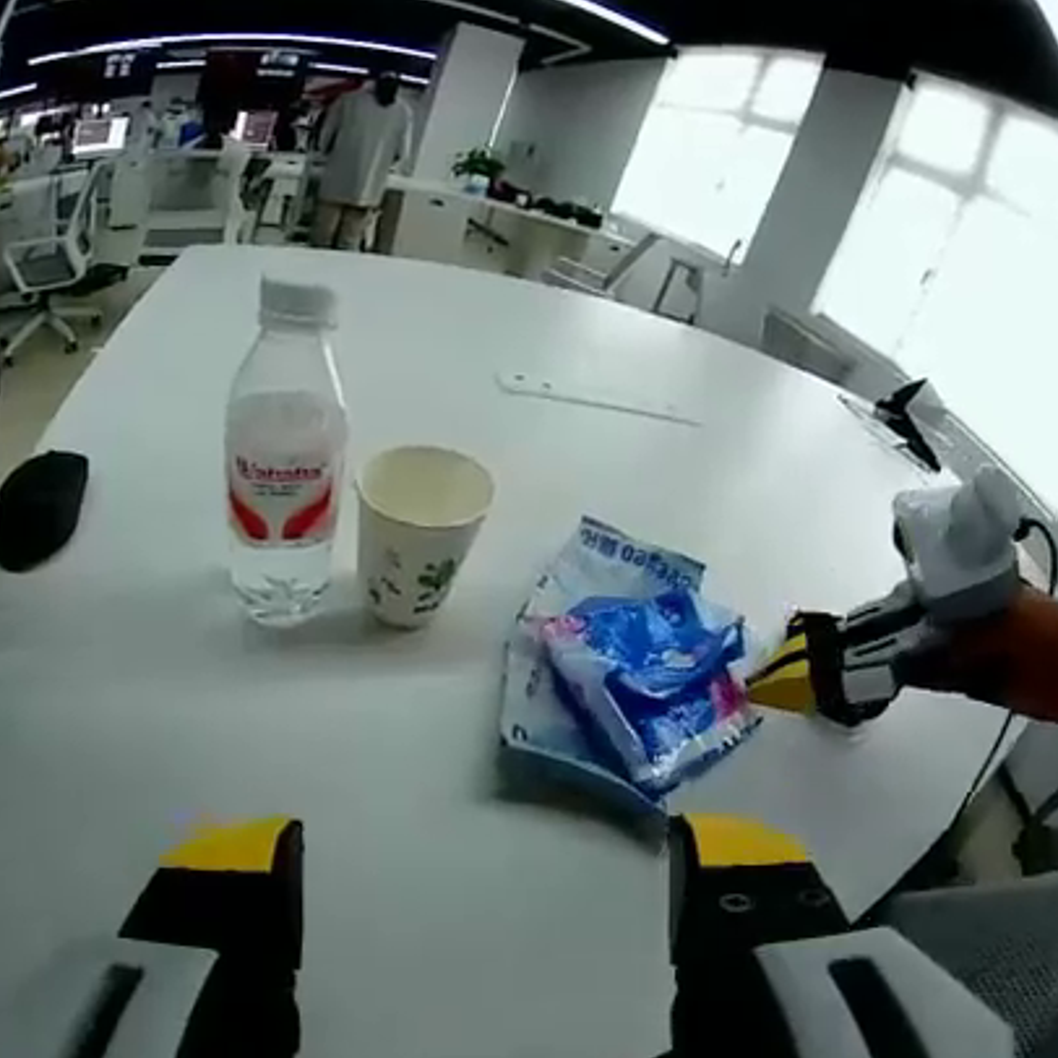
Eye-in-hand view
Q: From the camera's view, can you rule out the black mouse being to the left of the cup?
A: no
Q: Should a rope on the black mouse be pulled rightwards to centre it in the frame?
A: yes
